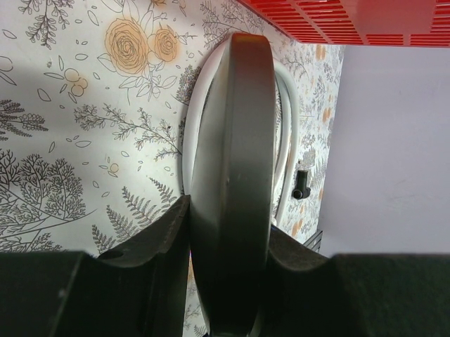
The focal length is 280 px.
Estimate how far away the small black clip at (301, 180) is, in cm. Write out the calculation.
Physical size ≈ 6.0 cm
Endpoints: (301, 170), (301, 199)
Size in pixels = 199 - 170 = 29 px
Distance = focal length · physical size / size in pixels = 280 · 6.0 / 29 = 57.9 cm
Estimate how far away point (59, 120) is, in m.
0.175
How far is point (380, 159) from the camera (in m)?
0.781
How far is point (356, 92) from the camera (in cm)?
79.9
